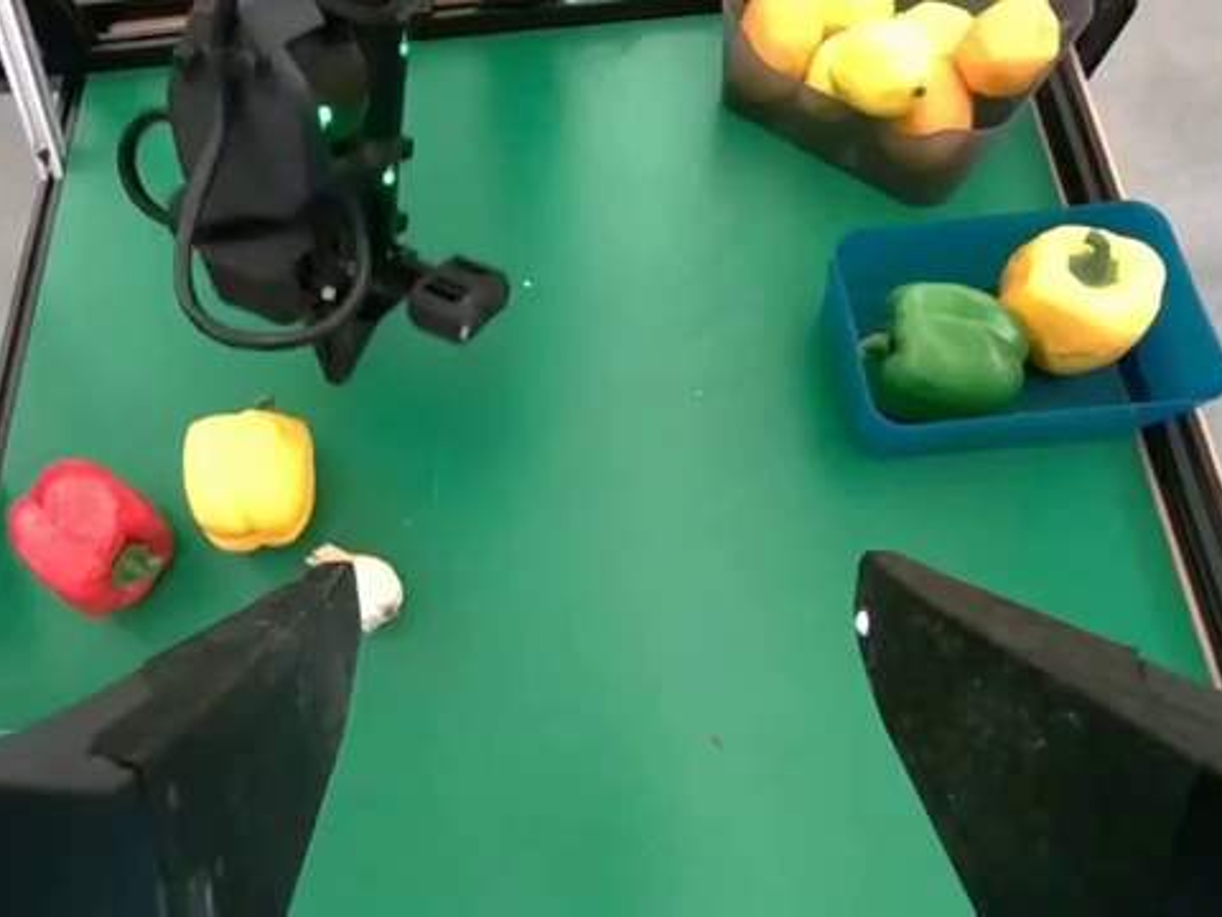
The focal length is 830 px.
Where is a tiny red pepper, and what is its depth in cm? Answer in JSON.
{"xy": [92, 536], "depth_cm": 45.2}
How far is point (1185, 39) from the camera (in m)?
1.558
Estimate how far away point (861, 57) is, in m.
0.500
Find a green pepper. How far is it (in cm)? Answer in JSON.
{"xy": [945, 355], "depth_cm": 43.8}
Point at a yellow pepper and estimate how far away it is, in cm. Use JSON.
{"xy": [1083, 281], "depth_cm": 44.0}
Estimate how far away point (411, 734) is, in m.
0.461
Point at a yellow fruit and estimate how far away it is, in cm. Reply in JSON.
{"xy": [1009, 49], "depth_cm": 47.9}
